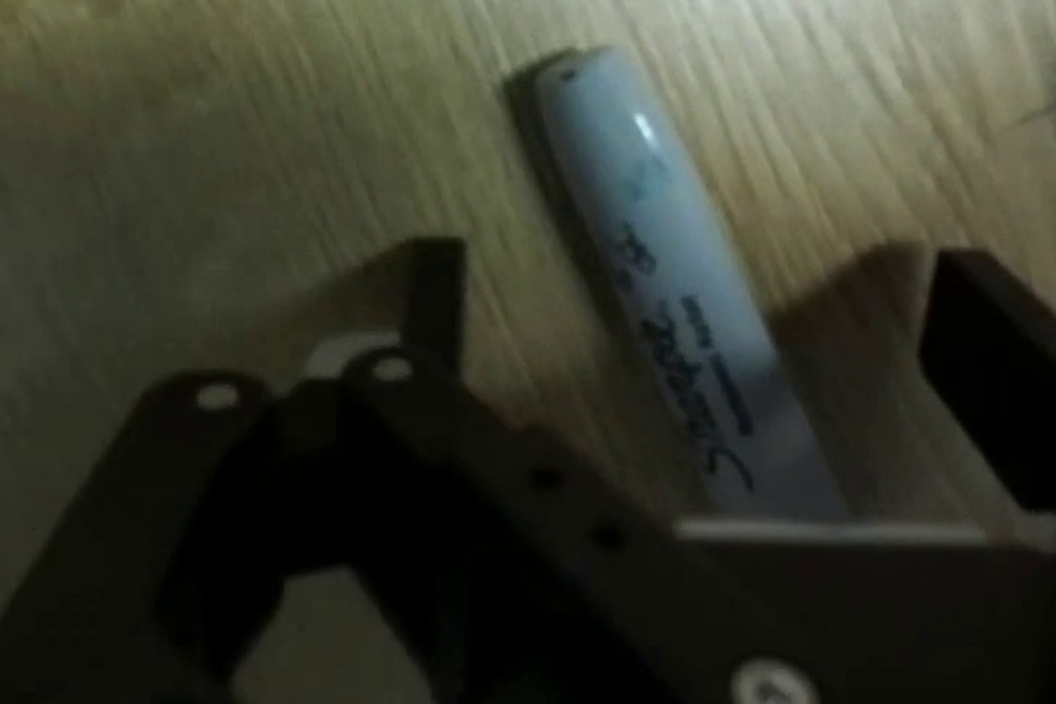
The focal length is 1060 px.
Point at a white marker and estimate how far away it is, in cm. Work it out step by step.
Position in the image: (626, 167)
Opposite edges: (628, 322), (742, 270)
Span in the image = √((742 - 628)² + (322 - 270)²) = 125 px
True span ≈ 2.0 cm
Distance from the camera = focal length × true span / span in the image = 1060 × 2.0 / 125 = 17.0 cm
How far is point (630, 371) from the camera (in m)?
0.182
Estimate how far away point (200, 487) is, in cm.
9.8
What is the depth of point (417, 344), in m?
0.128
